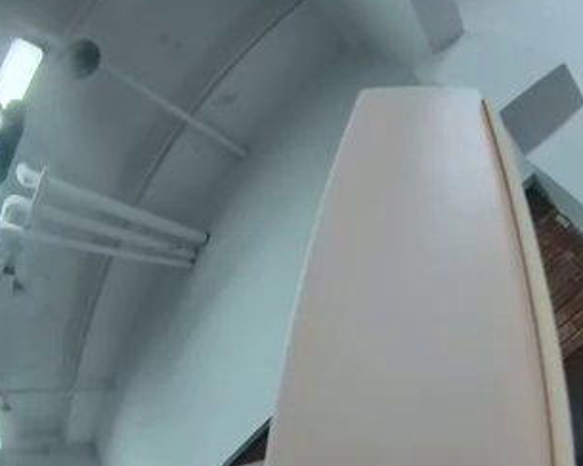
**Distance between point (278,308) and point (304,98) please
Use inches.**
roughly 58.7 inches

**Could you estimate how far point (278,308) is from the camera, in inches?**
65.4 inches or so.

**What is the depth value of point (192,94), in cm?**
Roughly 209.2 centimeters.

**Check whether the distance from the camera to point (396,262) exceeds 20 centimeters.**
No

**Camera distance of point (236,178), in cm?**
Around 237.4 centimeters.

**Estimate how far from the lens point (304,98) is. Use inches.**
85.9 inches, roughly.

